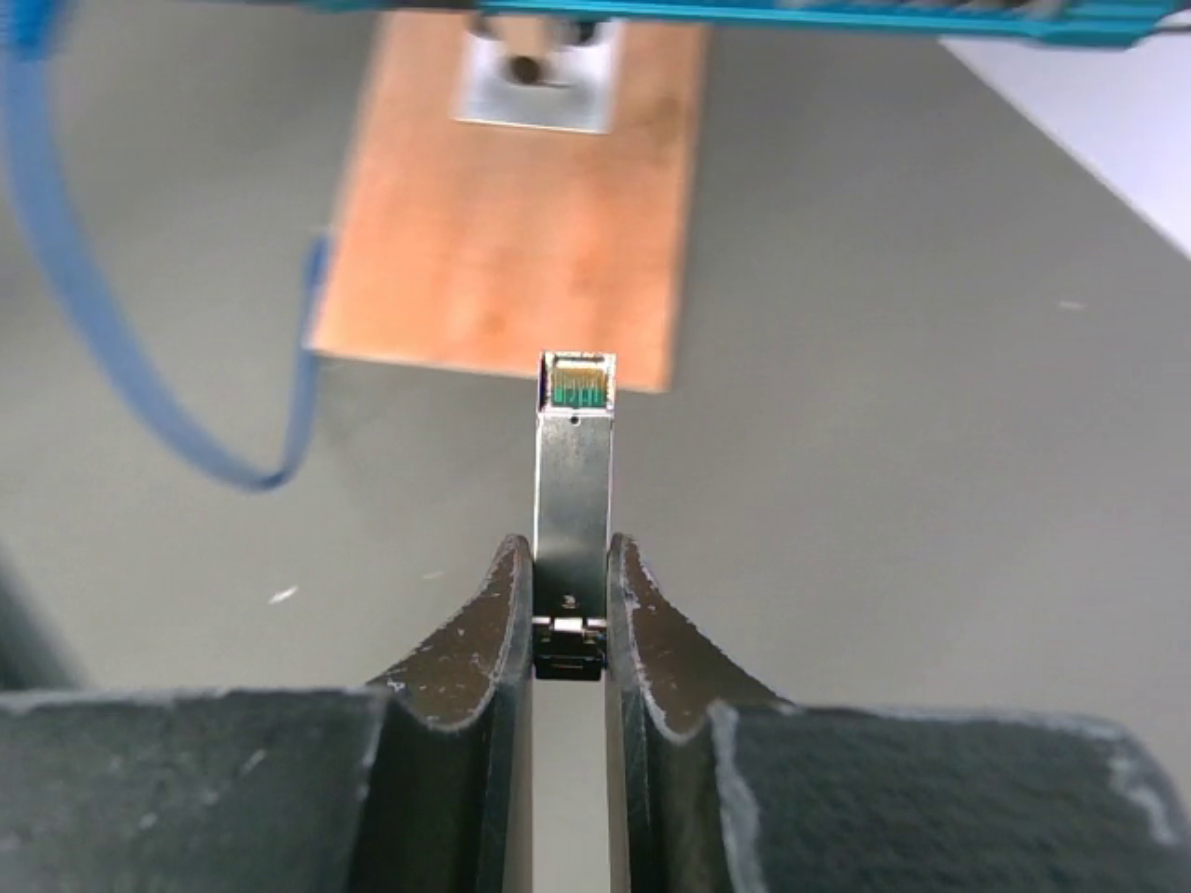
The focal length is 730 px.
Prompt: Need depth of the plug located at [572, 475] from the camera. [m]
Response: 0.131 m

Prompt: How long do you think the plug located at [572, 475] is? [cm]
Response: 5.8 cm

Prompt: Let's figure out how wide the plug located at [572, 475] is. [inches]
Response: 0.5 in

